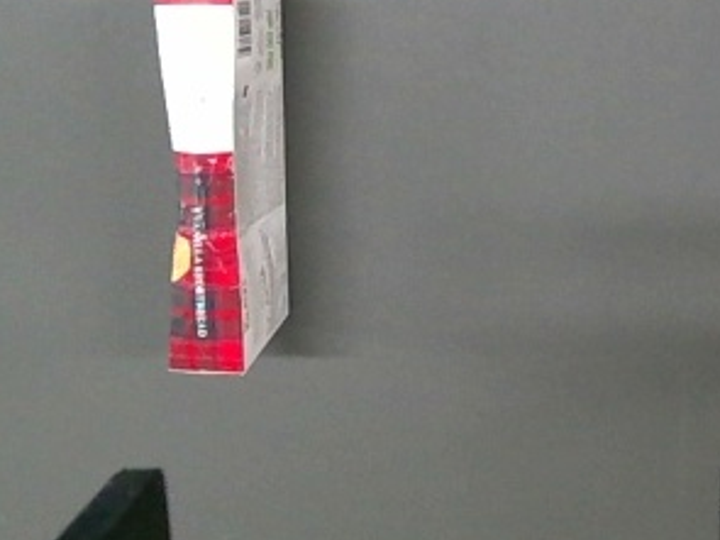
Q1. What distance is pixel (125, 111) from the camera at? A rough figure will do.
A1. It's about 57 cm away.

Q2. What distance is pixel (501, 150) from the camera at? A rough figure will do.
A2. It's about 54 cm away.

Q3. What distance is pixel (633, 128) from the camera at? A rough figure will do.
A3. It's about 53 cm away.

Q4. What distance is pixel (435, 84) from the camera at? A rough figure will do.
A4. It's about 54 cm away.

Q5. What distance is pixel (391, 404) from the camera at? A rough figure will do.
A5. It's about 60 cm away.

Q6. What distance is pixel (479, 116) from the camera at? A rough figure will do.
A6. It's about 54 cm away.

